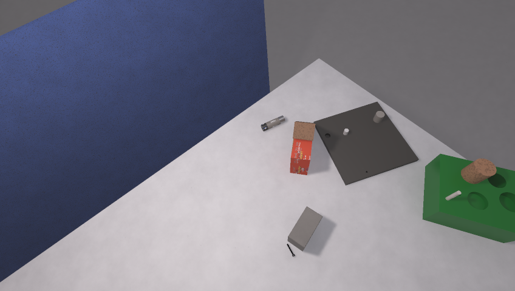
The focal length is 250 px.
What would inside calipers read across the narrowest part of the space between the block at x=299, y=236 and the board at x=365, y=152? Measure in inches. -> 4.6
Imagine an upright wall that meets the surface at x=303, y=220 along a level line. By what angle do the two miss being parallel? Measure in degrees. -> 90
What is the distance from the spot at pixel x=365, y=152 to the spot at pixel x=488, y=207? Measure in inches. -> 10.3
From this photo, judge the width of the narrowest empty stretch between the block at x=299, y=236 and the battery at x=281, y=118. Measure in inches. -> 9.9
